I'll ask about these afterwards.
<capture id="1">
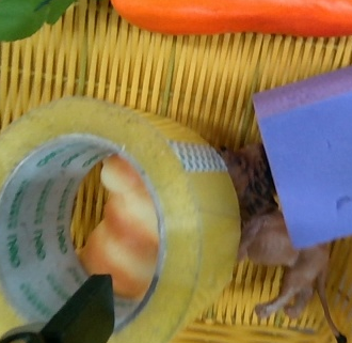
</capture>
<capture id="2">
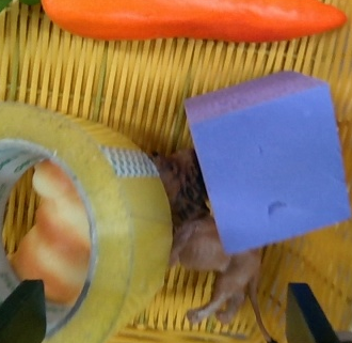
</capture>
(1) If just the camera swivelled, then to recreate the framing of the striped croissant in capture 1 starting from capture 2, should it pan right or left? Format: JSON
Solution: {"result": "left"}
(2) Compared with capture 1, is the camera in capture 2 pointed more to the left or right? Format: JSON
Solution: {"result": "right"}
